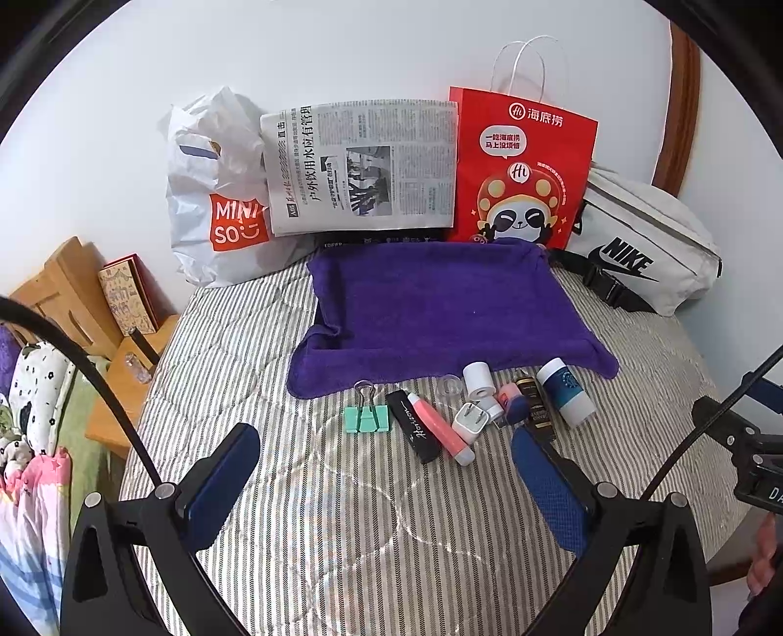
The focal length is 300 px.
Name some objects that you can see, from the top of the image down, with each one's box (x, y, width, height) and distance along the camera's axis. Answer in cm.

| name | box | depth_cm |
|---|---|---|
| red paper bag | [448, 87, 150, 162] | 36.1 |
| white plastic bag | [166, 87, 149, 201] | 33.3 |
| newspaper | [261, 100, 196, 135] | 36.7 |
| purple towel | [288, 240, 331, 158] | 38.3 |
| white and blue bottle | [536, 358, 60, 70] | 26.7 |
| white tape roll | [463, 362, 33, 39] | 28.7 |
| teal binder clip | [343, 380, 46, 53] | 28.3 |
| pink tube | [408, 393, 67, 73] | 25.5 |

